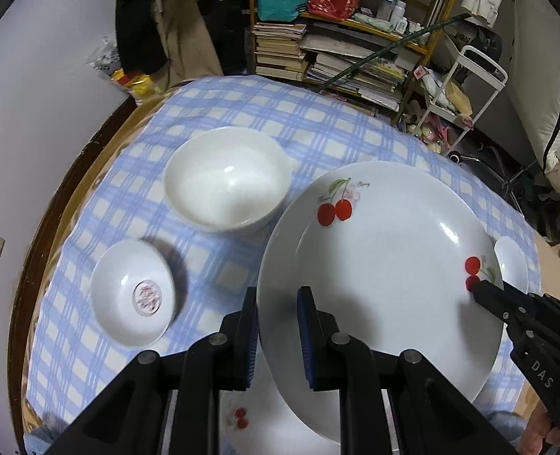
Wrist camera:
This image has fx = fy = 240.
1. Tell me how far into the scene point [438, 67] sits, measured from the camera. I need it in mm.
600
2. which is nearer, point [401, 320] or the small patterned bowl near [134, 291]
point [401, 320]
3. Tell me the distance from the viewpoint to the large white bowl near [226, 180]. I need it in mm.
291
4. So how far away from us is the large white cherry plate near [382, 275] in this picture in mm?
146
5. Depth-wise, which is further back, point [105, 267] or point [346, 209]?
point [105, 267]
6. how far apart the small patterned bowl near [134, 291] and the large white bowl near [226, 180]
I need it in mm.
181
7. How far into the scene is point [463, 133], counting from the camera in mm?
627
